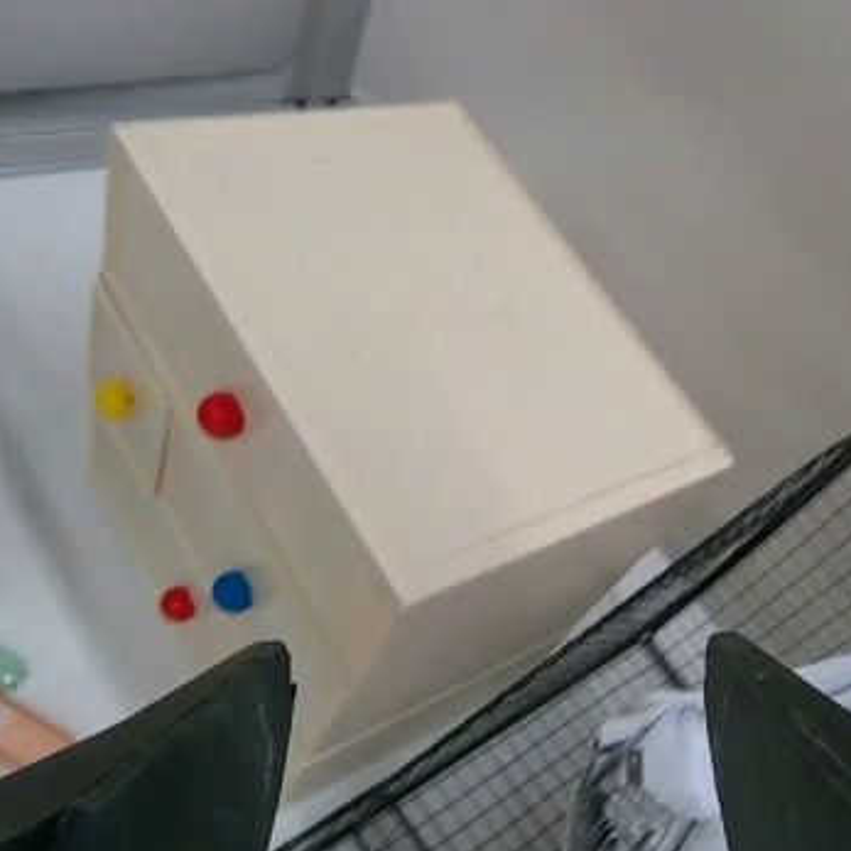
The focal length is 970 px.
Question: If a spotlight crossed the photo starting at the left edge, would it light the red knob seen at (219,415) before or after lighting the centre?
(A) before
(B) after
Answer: (A) before

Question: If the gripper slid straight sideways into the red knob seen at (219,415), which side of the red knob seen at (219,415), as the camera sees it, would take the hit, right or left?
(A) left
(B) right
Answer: (B) right

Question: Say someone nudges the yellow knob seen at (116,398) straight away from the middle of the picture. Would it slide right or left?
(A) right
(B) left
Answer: (B) left

